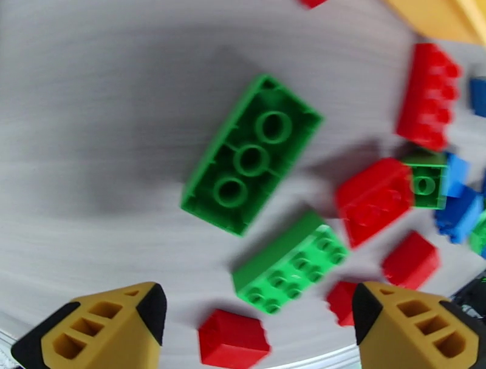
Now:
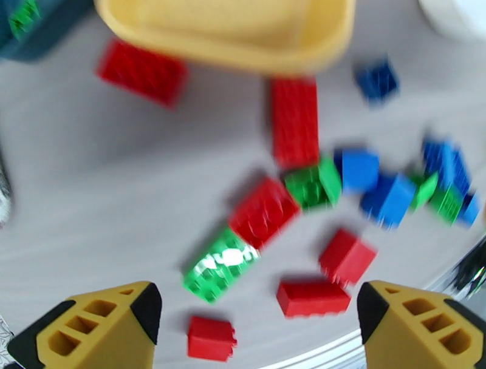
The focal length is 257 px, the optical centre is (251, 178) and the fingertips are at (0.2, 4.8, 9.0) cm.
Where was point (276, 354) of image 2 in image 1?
[295, 355]
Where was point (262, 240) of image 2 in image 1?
[366, 232]
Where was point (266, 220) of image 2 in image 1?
[380, 207]
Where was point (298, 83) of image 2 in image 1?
[446, 56]
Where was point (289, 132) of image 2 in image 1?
[427, 108]
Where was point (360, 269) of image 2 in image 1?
[421, 279]
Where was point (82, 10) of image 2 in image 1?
out of view
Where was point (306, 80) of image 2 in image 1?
[453, 57]
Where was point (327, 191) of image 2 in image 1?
[441, 191]
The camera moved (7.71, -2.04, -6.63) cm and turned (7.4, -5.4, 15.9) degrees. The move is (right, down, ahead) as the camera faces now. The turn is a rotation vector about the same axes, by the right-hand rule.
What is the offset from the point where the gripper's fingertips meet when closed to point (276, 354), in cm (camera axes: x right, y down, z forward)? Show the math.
Match in image 1: (295, 355)
Lens distortion: too large to triangulate
Depth by eye: about 23.7 cm
Right of the camera: about 2.8 cm
Down from the camera: about 20.2 cm
From the fingertips = (right, down, depth) - fingertips = (2.8, 20.2, 23.7) - (0.2, 4.8, 9.0) = (2.6, 15.4, 14.7) cm
Is that point where the fingertips would close? no
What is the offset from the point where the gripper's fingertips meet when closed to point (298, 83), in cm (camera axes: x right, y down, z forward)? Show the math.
Match in image 1: (446, 56)
Lens distortion: too large to triangulate
Depth by eye: about 17.5 cm
Right of the camera: about 3.4 cm
Down from the camera: about -6.9 cm
From the fingertips = (right, down, depth) - fingertips = (3.4, -6.9, 17.5) - (0.2, 4.8, 9.0) = (3.2, -11.7, 8.5) cm
Is that point where the fingertips would close? no
